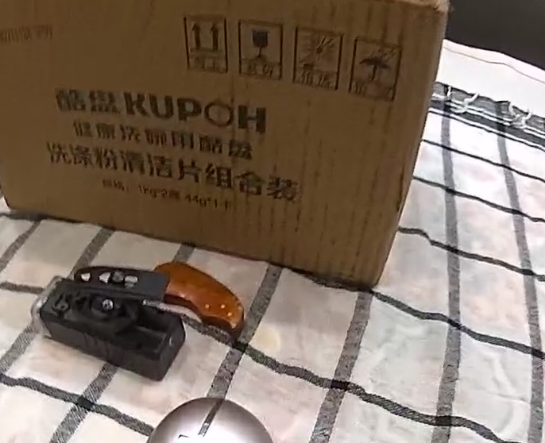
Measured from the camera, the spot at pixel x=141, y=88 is 204 mm away.
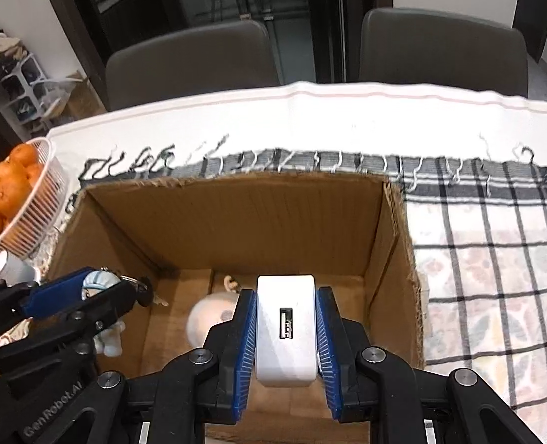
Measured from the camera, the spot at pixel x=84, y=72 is 1325 mm away.
